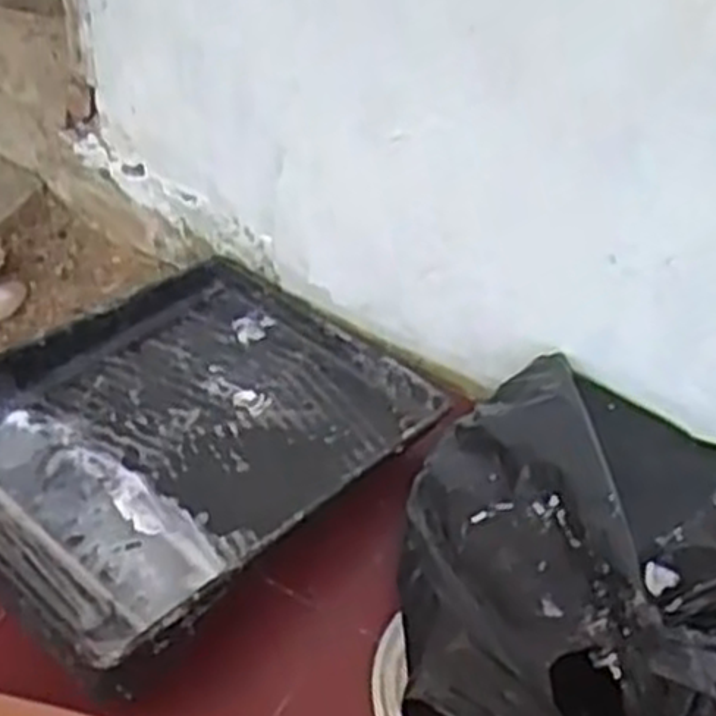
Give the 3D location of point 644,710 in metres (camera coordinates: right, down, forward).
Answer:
(0.150, 0.184, 0.574)

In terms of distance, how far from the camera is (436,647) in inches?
24.78

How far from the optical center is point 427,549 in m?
0.70

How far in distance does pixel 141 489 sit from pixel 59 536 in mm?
69

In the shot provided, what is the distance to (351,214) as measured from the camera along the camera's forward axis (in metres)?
0.89

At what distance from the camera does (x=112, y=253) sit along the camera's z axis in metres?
1.06

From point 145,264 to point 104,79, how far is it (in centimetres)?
17.8

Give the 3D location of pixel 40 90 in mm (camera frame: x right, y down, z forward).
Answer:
(-306, -258, 1033)

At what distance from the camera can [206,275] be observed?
3.219ft

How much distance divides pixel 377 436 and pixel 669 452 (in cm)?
22.4

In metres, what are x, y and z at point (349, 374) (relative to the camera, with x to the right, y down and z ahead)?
(-0.007, 0.014, 0.919)

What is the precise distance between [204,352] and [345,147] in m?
0.22

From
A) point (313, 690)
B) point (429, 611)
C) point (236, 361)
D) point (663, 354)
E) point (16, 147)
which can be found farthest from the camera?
point (16, 147)

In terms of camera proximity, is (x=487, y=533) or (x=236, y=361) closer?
(x=487, y=533)

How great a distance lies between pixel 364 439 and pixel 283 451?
65 mm

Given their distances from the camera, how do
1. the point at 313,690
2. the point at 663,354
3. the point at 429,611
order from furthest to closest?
the point at 663,354 → the point at 313,690 → the point at 429,611

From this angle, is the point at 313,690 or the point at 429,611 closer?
the point at 429,611

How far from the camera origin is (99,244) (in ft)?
3.53

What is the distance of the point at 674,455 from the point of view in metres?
0.82

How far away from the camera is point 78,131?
39.55 inches

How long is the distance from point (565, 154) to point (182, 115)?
1.130ft

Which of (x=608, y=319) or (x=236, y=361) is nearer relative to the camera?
(x=608, y=319)

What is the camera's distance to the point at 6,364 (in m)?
0.86
